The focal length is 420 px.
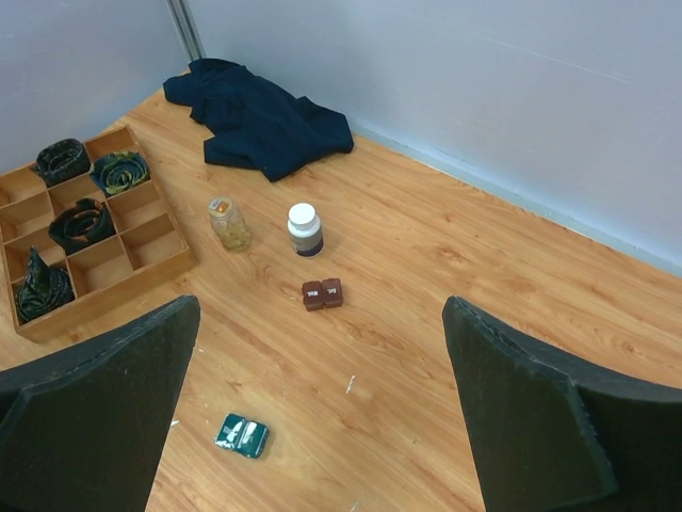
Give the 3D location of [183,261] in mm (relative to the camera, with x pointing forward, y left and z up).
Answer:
(650, 242, -13)

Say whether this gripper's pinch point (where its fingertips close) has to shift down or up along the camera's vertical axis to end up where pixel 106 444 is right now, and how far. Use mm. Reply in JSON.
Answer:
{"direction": "down", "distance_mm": 23}

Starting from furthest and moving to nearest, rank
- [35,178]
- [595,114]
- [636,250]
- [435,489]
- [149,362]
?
[35,178] > [636,250] > [595,114] > [435,489] > [149,362]

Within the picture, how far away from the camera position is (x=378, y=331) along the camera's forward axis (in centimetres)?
59.9

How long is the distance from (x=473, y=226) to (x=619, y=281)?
9.02 inches

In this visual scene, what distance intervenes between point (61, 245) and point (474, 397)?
2.302 feet

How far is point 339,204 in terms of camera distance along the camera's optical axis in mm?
729

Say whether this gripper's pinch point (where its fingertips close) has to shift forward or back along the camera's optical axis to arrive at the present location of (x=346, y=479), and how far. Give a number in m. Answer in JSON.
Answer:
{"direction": "forward", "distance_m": 0.350}

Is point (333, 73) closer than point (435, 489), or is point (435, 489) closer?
point (435, 489)

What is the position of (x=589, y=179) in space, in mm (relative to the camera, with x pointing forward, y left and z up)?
(632, -388, 113)

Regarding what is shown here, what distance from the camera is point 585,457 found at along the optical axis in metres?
0.067

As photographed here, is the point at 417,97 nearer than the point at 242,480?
No

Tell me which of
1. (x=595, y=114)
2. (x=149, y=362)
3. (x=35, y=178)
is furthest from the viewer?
(x=35, y=178)

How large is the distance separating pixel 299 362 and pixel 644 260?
0.554 metres

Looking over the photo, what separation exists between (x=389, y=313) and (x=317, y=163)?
0.329m

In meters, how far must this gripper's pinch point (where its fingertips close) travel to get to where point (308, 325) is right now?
0.469

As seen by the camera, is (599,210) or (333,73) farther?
(333,73)

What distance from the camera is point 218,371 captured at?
0.578 m

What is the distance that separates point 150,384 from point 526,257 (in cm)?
64.4

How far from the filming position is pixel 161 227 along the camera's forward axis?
0.689 meters

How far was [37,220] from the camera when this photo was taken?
2.404 ft

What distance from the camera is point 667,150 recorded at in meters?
0.538

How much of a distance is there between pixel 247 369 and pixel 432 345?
0.261 m

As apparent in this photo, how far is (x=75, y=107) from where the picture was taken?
0.819m

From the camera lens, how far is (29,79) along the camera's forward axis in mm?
735

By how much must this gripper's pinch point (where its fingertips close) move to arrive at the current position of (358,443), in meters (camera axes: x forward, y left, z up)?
(0.371, -0.032, -0.220)

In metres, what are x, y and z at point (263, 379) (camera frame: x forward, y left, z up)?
(0.570, 0.102, -0.173)
